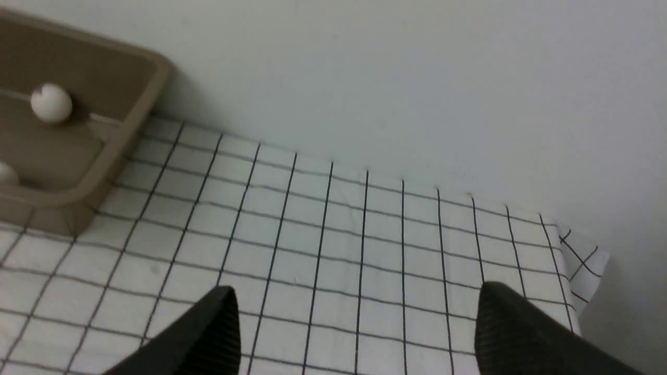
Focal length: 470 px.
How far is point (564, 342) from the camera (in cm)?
8.6
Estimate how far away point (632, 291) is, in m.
0.72
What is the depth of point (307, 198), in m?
0.60
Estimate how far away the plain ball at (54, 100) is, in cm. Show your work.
Actual span ~ 4.5 cm
Edge pixels: (35, 114), (67, 93)
Span in pixels = sqrt((67 - 35)**2 + (114 - 93)**2) = 38 px
Depth = focal length * actual span / span in pixels = 470 * 4.5 / 38 = 55.7 cm
